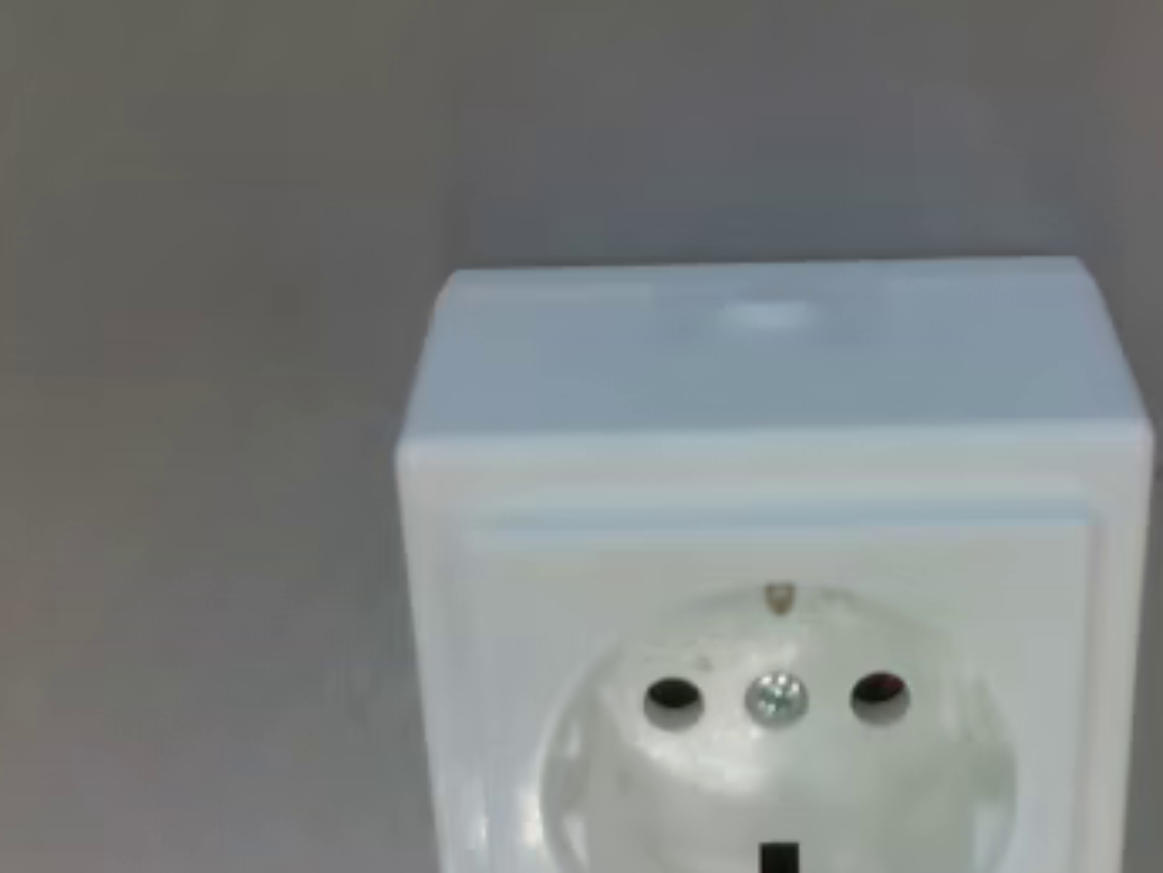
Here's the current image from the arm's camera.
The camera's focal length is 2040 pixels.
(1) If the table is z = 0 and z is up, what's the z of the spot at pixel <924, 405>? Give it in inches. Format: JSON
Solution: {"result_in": 1.7}
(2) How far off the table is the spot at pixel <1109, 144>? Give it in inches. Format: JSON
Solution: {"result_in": 0.0}
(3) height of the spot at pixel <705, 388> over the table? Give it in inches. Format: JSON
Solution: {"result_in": 1.5}
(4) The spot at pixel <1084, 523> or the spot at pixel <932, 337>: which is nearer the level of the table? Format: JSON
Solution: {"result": "spot at pixel <932, 337>"}
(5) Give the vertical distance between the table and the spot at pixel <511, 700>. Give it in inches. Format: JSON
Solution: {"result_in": 2.0}
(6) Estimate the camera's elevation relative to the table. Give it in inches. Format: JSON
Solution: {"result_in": 7.9}
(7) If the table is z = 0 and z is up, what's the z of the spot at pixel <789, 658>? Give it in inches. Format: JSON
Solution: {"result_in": 1.4}
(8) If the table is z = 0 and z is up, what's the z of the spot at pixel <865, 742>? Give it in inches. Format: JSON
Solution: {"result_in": 1.4}
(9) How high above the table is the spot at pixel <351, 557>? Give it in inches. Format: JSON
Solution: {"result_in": 0.0}
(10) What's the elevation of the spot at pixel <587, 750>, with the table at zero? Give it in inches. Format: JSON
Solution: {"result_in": 1.8}
